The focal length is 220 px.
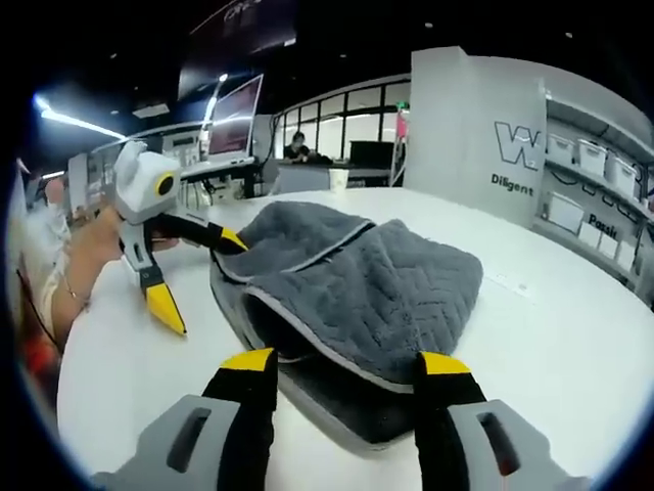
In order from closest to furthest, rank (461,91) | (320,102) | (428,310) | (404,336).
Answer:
(404,336)
(428,310)
(461,91)
(320,102)

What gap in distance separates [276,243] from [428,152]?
2663 millimetres

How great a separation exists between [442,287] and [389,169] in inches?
108.11

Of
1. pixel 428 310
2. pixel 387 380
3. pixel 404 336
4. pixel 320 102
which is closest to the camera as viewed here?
pixel 387 380

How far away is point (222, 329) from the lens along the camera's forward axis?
16.6cm

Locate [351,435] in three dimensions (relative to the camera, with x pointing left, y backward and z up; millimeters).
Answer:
(-7, -95, -105)

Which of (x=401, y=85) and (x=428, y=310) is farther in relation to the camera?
(x=401, y=85)

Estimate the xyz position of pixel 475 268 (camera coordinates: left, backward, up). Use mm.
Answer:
(-153, -208, -15)

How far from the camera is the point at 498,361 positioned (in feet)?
0.453

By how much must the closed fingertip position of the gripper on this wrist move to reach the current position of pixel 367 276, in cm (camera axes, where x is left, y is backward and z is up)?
(-1.4, -6.4, 3.6)

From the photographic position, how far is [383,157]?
10.145 feet

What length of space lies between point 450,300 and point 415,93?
3.028m

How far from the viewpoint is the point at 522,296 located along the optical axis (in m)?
0.225

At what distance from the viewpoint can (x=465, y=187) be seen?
2.151m

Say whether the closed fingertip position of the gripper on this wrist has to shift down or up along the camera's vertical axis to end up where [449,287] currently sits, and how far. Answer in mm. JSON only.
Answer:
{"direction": "up", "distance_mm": 25}

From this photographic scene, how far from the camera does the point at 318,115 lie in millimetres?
4555

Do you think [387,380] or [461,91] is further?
[461,91]

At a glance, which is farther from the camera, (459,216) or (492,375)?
(459,216)

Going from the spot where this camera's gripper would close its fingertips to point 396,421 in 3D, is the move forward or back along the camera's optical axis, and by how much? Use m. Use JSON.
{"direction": "back", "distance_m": 0.027}

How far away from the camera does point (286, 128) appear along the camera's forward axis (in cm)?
557.5

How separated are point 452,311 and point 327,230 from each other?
0.194 m

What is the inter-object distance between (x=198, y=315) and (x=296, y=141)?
340.2 centimetres

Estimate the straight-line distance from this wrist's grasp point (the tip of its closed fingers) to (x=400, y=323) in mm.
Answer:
40

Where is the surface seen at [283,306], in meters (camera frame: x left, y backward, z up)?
(0.036, -0.138, -0.034)

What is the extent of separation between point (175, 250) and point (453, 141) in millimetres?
2759

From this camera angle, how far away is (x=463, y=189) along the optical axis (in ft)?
7.137

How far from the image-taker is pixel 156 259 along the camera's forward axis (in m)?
0.265
